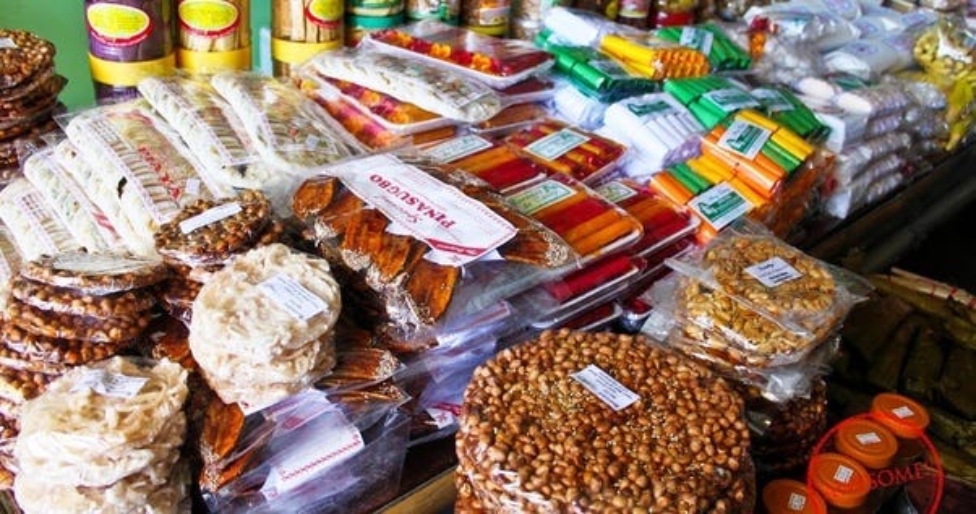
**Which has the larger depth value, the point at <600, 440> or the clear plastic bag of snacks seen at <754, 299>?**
Looks like the clear plastic bag of snacks seen at <754, 299>.

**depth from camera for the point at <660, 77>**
I'd estimate 169.8cm.

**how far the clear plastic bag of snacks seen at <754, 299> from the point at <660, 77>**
That's roughly 53.5cm.

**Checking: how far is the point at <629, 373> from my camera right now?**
111.6cm, roughly.

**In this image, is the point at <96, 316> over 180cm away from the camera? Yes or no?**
no

